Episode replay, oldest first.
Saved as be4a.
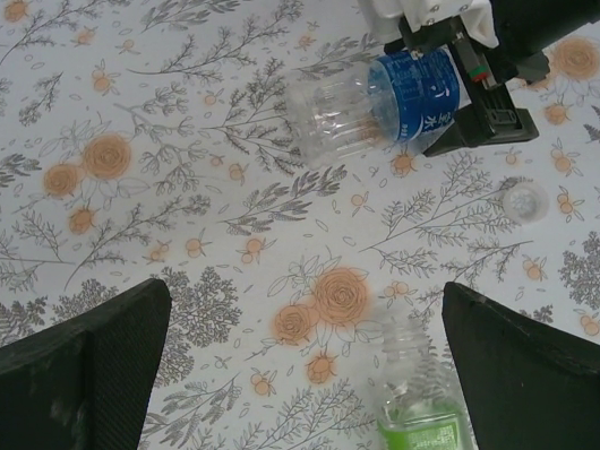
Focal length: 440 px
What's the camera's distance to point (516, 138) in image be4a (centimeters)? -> 26.9 centimetres
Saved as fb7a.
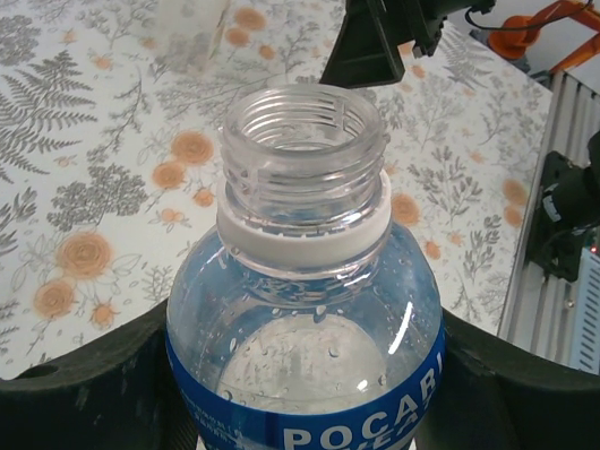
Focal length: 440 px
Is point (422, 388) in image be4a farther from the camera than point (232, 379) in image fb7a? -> yes
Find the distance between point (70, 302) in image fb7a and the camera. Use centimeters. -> 34.5 centimetres
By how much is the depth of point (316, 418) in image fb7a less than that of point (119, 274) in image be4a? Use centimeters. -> 26.7 centimetres
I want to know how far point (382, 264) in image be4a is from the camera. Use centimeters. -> 34.8 centimetres
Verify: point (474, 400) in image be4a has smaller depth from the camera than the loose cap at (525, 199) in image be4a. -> yes
